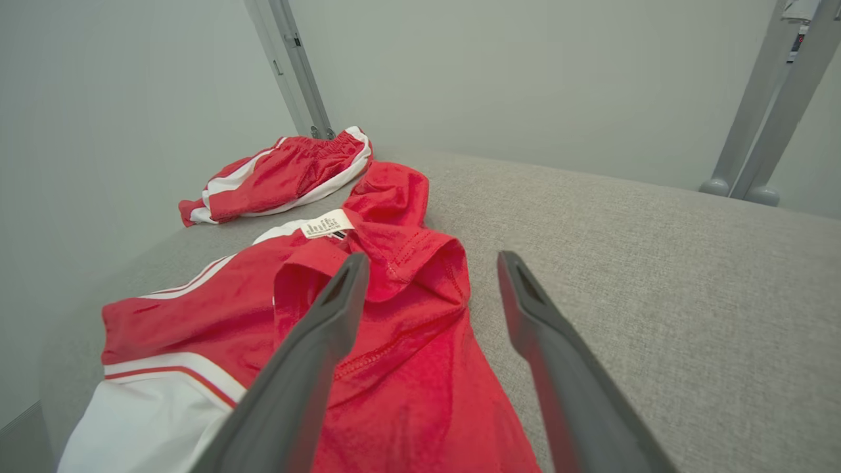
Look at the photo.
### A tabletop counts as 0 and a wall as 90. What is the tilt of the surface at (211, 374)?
Approximately 27°.

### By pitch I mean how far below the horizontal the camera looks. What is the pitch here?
Approximately 36°.

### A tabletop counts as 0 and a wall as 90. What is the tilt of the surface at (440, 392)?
Approximately 3°.

